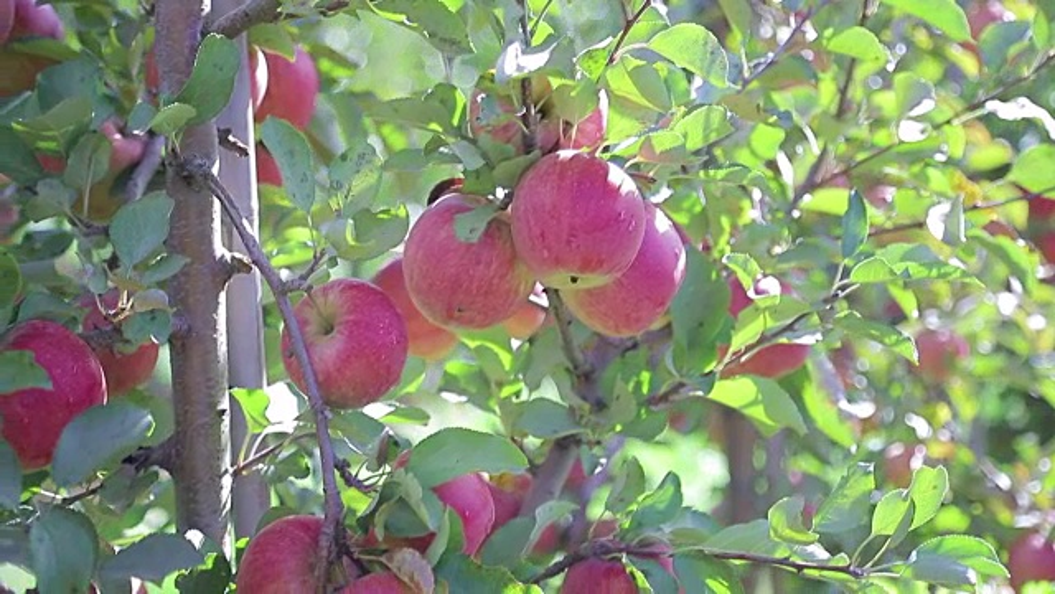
Would you say the red apple at [577, 220] is wider than 0.03 m? Answer yes or no.
yes
How much is the distance from the green leaf at [462, 456] to the red apple at [577, 220]? No need to be exact.
about 0.16 m
From the camera, how far is the red apple at [577, 220]? No need to be exact.
about 1.22 m
